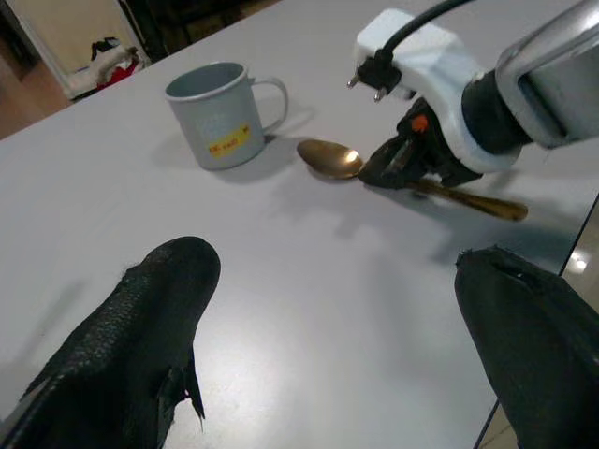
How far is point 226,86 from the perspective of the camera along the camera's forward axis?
32.6 centimetres

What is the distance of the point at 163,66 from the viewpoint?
67.3 cm

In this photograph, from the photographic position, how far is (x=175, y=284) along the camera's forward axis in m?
0.075

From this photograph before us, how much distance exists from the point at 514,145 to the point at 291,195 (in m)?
0.177

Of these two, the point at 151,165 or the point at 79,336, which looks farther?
the point at 151,165

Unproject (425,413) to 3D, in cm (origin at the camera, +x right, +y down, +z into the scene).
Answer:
(5.9, 9.0, 18.3)

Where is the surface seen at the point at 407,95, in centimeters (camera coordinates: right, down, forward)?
(6.2, -7.7, 22.3)

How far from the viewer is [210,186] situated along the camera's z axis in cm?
36.0

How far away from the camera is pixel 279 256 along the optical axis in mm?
279

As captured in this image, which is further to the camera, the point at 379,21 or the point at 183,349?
the point at 379,21

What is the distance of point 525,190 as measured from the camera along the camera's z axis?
271mm

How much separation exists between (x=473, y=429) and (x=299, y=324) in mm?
107

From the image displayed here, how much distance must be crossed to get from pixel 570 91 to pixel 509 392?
13.8 centimetres

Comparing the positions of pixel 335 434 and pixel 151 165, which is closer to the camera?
pixel 335 434

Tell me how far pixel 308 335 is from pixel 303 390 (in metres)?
0.033

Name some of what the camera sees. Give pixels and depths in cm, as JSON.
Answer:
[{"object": "spoon", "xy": [329, 158], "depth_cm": 33.7}]

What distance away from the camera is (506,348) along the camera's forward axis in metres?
0.078

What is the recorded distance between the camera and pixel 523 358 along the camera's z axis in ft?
0.239
